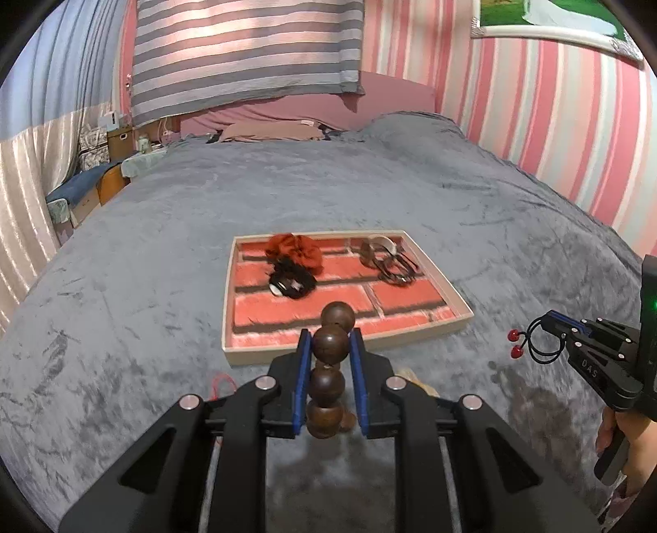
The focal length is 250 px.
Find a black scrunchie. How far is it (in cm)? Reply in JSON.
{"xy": [290, 278], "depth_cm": 37.2}
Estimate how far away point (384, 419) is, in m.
0.060
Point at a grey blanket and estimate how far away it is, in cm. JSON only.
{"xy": [117, 332], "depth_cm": 26.2}
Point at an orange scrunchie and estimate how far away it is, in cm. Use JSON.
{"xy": [299, 249], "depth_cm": 41.8}
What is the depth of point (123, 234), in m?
0.460
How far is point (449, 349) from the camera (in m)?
0.308
